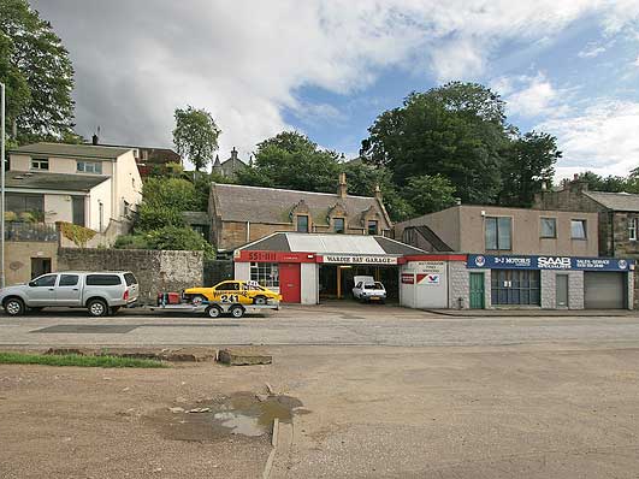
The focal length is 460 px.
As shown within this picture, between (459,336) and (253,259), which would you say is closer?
(459,336)

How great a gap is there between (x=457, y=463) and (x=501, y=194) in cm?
6248

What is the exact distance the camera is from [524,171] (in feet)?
199

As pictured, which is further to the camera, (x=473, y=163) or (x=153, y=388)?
(x=473, y=163)

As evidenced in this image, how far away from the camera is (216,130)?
67.0 meters

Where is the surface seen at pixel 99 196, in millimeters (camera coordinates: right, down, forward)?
(-14415, -2803, 30193)

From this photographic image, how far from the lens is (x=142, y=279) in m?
24.2

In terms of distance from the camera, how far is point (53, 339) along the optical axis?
1260 centimetres

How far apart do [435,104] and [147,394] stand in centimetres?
6154

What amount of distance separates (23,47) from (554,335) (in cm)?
5455

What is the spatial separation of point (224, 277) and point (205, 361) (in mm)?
17671

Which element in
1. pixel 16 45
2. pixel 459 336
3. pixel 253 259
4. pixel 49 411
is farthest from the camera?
pixel 16 45

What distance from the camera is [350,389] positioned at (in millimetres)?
8296

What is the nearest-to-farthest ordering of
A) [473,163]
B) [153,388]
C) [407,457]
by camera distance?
1. [407,457]
2. [153,388]
3. [473,163]

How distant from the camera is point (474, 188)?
5704 centimetres

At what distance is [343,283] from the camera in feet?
116

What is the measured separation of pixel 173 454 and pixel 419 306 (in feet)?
79.5

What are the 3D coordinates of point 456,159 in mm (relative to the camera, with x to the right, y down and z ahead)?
(16930, -9874, 56056)

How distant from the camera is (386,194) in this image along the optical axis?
4907 centimetres

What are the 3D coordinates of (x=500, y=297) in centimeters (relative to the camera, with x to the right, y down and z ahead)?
(1141, 368, 2868)

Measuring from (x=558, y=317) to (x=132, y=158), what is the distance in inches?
1371

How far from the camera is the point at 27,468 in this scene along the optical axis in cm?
449
